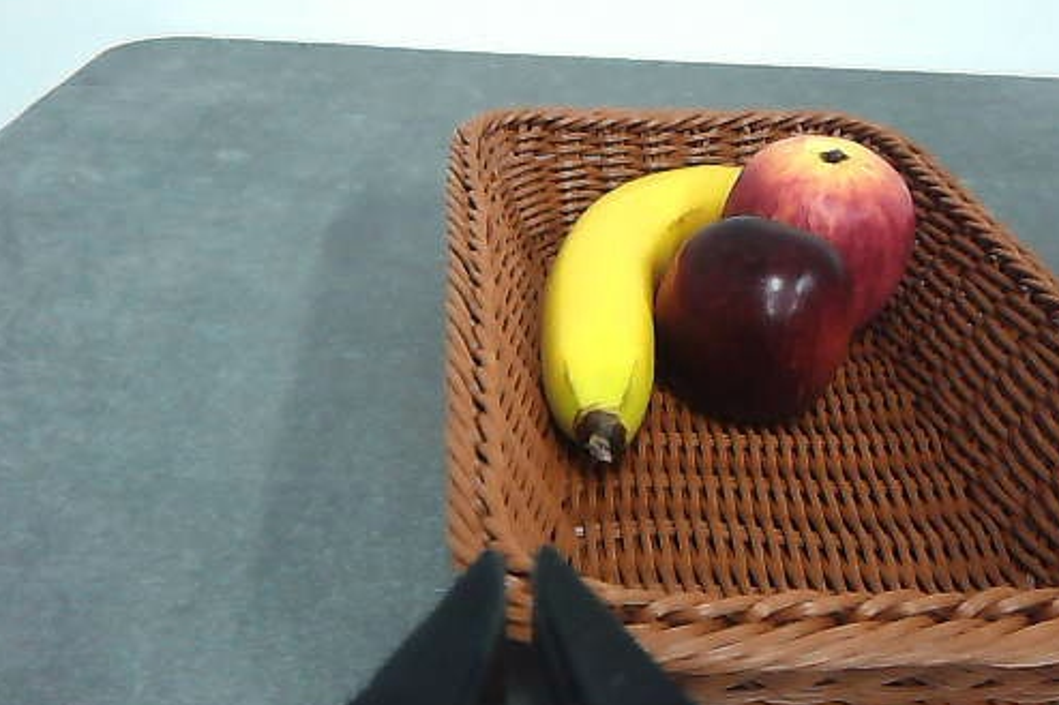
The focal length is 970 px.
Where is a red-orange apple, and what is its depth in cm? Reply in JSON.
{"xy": [830, 187], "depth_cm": 33.9}
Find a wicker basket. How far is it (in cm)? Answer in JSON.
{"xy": [963, 534], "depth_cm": 28.8}
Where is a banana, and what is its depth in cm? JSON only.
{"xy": [620, 245], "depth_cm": 34.4}
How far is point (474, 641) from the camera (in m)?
0.096
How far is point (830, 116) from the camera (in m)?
0.430
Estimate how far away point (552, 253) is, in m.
0.424
